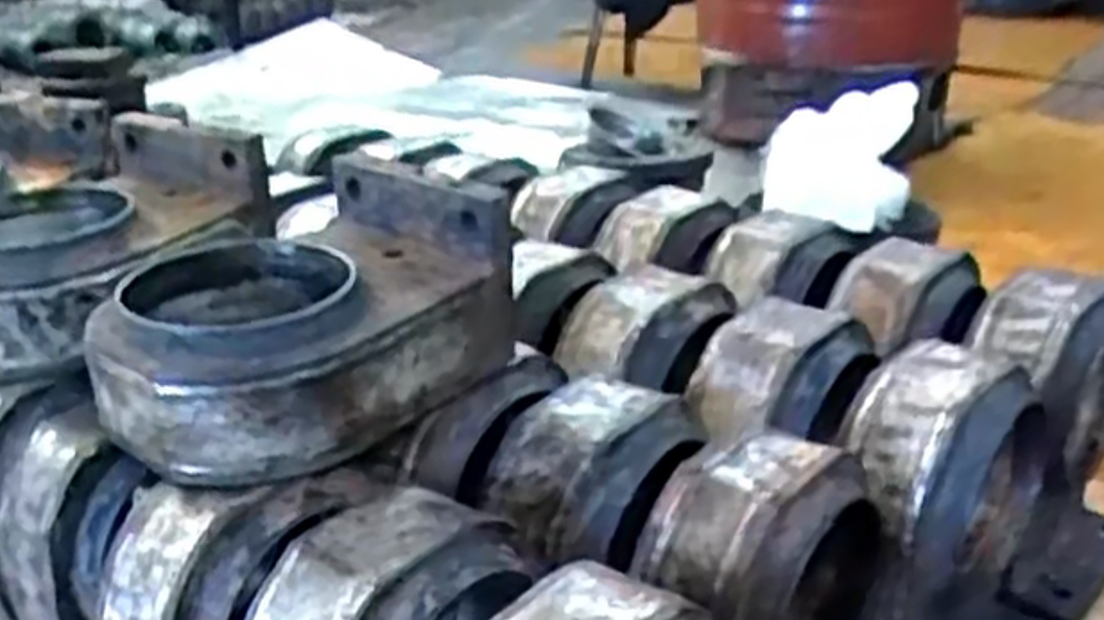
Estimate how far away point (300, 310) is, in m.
0.857
